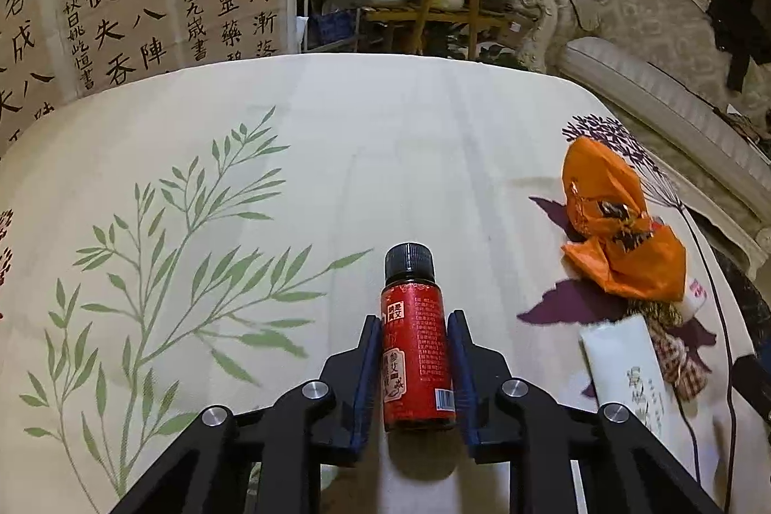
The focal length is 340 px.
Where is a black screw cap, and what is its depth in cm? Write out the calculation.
Pixel: (409, 263)
Edges: (385, 264), (432, 262)
Apparent size = sqrt((432 - 385)^2 + (264 - 262)^2) = 47 px
True size: about 1.8 cm
Depth = focal length * true size / apparent size = 340 * 1.8 / 47 = 13.0 cm
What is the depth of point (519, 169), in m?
0.20
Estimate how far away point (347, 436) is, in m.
0.07
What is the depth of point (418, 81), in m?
0.27
